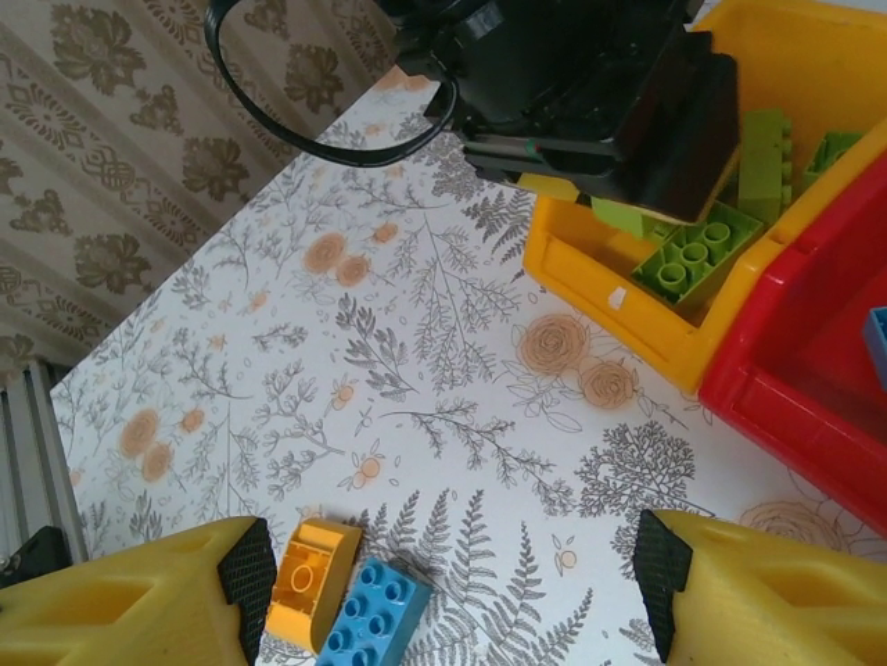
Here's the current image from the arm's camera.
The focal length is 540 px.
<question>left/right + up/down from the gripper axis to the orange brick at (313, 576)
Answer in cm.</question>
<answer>left: 6.9 cm, down: 15.8 cm</answer>
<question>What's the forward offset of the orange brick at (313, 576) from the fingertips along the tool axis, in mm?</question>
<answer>128 mm</answer>
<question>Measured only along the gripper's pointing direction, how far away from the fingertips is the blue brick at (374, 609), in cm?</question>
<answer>10.9 cm</answer>
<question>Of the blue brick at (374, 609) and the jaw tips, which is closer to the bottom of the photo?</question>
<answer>the blue brick at (374, 609)</answer>
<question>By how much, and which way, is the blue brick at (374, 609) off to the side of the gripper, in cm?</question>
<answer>left: 3.5 cm</answer>
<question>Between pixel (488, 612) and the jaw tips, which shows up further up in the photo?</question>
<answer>the jaw tips</answer>
